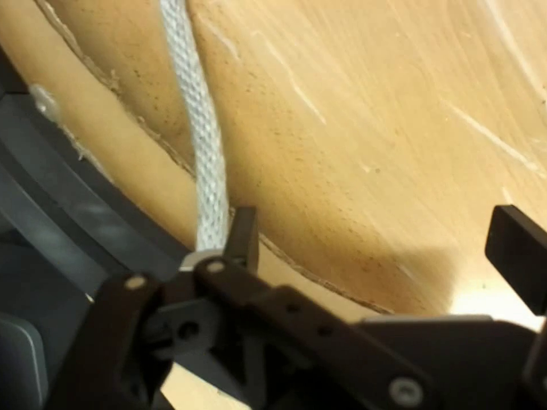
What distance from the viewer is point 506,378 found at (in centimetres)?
7.6

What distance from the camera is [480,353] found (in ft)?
0.269

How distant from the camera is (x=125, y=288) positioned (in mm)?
104

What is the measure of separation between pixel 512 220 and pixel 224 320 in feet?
0.337

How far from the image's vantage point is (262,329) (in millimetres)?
92

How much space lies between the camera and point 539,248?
4.86 inches

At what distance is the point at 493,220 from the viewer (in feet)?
0.507

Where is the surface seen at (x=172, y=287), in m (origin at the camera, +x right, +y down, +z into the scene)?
(-0.026, 0.022, 0.112)

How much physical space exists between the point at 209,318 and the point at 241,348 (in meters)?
0.015

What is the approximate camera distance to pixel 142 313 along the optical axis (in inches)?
3.82

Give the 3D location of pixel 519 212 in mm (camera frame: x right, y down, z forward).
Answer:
(88, 3, 143)

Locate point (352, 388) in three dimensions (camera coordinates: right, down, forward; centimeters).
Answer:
(1.4, 3.1, 7.0)

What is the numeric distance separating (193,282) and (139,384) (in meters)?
0.039

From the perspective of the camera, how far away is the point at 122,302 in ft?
0.324

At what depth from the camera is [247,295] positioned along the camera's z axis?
0.098 meters

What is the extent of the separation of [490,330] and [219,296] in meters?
0.063
